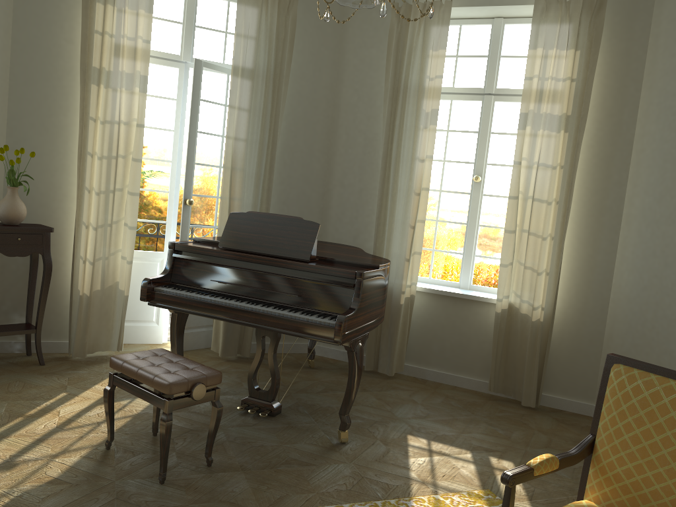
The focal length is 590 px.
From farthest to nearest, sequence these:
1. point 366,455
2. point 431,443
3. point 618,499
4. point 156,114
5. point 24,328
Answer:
1. point 156,114
2. point 24,328
3. point 431,443
4. point 366,455
5. point 618,499

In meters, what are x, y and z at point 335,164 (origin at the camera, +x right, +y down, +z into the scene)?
(-0.03, -0.88, 5.77)

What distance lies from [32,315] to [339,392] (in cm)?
263

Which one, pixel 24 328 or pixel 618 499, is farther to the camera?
pixel 24 328

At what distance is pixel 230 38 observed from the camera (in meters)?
5.62

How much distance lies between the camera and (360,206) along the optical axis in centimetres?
568

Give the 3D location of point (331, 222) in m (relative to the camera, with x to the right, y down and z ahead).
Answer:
(-0.07, -0.31, 5.82)

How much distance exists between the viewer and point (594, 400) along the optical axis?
4.93m

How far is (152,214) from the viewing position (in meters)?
5.56

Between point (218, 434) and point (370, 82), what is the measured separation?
11.5 ft

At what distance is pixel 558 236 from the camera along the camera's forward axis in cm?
487

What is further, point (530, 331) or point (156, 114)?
point (156, 114)

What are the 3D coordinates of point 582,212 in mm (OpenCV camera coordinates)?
(2048, -340, 4902)

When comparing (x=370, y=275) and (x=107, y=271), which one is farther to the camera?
(x=107, y=271)

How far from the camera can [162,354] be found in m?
3.49

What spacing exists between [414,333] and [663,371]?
3.41m

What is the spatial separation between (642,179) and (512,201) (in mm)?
997

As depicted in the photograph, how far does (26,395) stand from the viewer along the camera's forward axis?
407 centimetres

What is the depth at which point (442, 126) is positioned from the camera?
223 inches

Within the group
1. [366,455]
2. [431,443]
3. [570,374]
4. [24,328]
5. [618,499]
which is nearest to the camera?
[618,499]

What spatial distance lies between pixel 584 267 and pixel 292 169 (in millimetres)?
2786

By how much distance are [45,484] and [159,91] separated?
3657 mm

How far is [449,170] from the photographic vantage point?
565 centimetres
